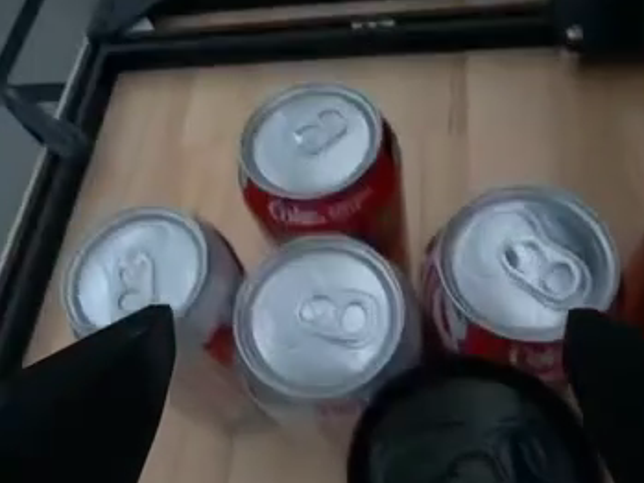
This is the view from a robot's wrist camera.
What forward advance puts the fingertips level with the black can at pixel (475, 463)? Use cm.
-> 0.6 centimetres
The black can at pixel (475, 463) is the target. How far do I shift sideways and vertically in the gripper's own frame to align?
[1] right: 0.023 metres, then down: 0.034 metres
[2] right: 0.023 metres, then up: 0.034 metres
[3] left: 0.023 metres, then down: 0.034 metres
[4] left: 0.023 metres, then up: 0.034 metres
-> [1]
